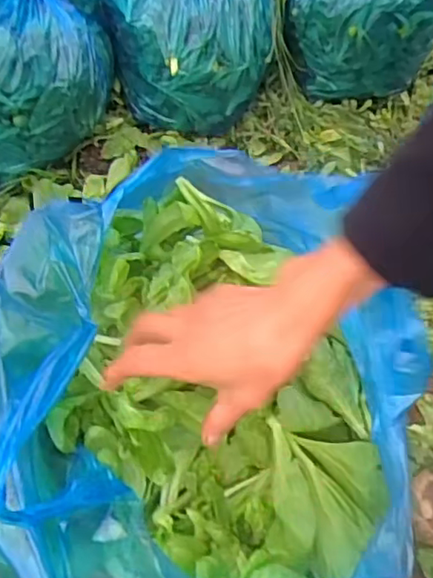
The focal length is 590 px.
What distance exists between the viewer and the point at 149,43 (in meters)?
1.00

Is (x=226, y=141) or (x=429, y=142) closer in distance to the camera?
(x=429, y=142)

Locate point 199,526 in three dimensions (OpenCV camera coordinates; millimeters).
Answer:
(-14, 200, 504)

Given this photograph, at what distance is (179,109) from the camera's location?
3.524 ft

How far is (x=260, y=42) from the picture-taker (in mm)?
1052

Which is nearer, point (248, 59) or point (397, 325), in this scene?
point (397, 325)

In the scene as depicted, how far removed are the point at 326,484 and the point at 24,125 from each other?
0.73 metres

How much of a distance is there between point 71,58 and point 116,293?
1.718ft

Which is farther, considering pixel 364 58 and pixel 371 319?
pixel 364 58

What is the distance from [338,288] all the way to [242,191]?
272 mm

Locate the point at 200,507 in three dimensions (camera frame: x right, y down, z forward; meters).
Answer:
(-0.014, 0.190, 0.519)

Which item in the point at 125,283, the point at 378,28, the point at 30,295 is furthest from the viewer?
the point at 378,28

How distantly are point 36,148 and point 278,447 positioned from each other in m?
0.69

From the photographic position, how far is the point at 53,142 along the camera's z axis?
98.8 cm

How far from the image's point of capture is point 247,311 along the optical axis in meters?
0.38

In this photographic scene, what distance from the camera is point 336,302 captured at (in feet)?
1.17

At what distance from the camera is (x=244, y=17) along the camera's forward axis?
101.2 centimetres

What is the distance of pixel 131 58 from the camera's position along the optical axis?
1.05 meters

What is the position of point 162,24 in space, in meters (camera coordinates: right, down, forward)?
(-0.090, -0.441, 0.980)

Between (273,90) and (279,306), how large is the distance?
91.5 cm

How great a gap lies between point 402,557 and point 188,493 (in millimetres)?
200

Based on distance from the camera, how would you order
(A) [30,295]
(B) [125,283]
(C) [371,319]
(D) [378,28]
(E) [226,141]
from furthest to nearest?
(E) [226,141]
(D) [378,28]
(B) [125,283]
(A) [30,295]
(C) [371,319]

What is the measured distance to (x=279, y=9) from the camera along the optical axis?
3.632ft
